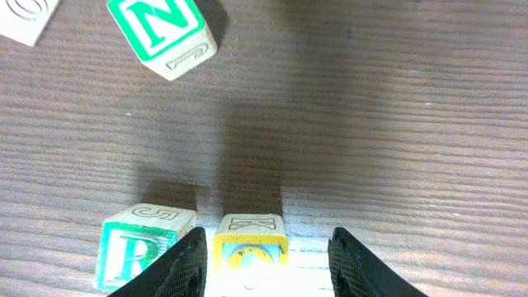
The green-lettered cube near (143, 230) sits 5 cm from the gripper's fingertips.
